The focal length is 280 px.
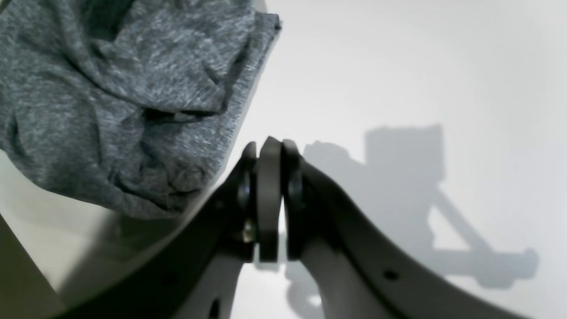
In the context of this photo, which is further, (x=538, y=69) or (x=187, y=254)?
(x=538, y=69)

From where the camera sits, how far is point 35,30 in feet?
0.59

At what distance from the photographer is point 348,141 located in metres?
0.20

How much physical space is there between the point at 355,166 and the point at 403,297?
151 millimetres

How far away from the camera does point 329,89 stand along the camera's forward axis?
21.2cm

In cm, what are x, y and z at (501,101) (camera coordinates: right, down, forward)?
(14.5, -3.9, 19.2)

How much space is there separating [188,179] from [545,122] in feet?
0.77

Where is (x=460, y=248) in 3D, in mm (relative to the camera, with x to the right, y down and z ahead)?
(110, 55, 177)

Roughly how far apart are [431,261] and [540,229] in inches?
2.61

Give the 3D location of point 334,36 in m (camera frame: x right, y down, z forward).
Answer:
(0.038, -0.093, 0.219)

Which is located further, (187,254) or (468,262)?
(468,262)

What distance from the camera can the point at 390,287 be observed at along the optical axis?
0.05m

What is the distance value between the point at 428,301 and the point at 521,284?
172 millimetres

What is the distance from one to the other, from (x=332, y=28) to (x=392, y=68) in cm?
5.5

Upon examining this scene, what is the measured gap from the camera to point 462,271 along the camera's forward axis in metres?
0.17

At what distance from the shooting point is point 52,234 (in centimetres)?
21.0

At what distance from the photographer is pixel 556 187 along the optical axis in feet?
0.58

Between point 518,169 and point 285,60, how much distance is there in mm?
174

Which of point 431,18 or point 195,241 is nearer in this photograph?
point 195,241

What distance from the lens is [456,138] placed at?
0.19 metres

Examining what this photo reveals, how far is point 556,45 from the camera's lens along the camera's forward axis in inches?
7.61
